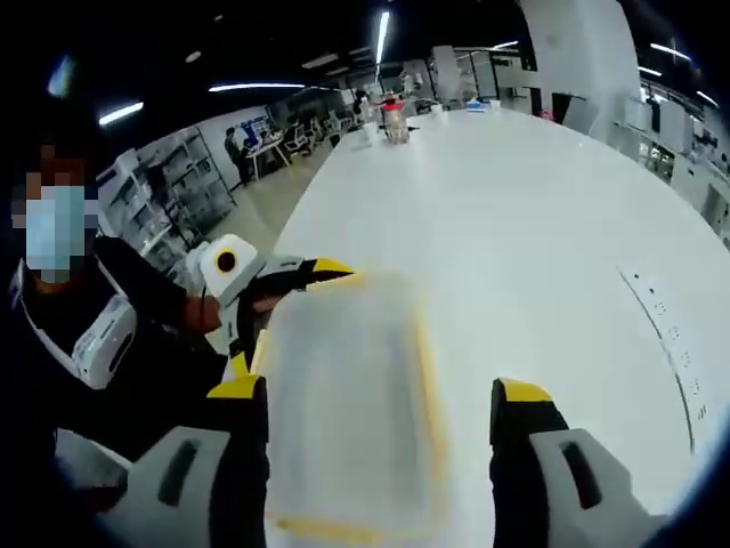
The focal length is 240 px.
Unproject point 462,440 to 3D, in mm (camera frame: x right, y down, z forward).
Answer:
(58, 111, 130)

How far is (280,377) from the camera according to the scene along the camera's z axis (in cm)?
22.2

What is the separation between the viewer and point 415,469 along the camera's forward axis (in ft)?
0.449

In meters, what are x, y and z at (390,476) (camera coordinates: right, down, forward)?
(0.010, 0.158, 0.143)

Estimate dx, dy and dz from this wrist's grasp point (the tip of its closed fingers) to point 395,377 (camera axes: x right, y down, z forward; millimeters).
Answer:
(1, 18, 39)

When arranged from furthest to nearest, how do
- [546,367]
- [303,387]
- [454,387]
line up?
[303,387] → [454,387] → [546,367]

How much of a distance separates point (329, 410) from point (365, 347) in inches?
2.73

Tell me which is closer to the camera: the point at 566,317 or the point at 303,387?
the point at 566,317

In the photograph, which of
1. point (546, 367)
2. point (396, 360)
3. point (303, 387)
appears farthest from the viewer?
point (303, 387)

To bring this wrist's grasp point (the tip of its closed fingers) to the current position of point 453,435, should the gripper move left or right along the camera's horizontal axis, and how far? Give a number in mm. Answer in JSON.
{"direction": "right", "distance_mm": 40}

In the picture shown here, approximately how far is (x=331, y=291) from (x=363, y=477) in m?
0.172

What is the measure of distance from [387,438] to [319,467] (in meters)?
0.088

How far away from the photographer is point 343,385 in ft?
0.607

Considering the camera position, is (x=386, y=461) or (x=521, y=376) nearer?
(x=521, y=376)

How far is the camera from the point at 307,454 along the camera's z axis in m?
0.184

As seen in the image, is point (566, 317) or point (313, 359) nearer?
point (566, 317)

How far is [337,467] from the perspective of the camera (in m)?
0.166

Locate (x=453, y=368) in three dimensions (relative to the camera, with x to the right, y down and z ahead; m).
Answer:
(0.051, 0.061, 0.149)

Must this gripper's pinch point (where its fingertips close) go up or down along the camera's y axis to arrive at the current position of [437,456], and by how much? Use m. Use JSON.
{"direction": "down", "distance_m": 0.072}

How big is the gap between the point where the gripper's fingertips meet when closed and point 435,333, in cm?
4.8

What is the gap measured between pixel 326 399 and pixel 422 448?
0.093m

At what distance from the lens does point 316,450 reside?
18.1 centimetres

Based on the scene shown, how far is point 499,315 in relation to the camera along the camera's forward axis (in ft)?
0.486

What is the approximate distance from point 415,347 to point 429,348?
1.0 centimetres

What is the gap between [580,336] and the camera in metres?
0.115

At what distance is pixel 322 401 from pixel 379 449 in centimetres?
6.7

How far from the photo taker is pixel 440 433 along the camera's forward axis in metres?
0.139
